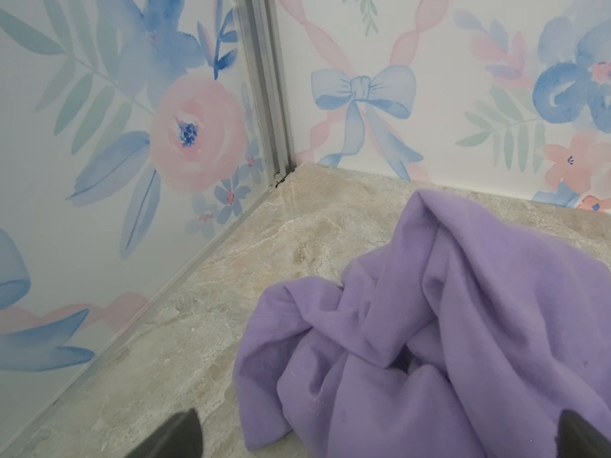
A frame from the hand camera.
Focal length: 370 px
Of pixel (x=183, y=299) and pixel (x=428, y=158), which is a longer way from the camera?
pixel (x=428, y=158)
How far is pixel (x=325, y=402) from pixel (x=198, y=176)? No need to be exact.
approximately 31 centimetres
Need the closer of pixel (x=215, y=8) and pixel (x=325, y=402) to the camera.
pixel (x=325, y=402)
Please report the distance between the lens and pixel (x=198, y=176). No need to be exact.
approximately 45 centimetres
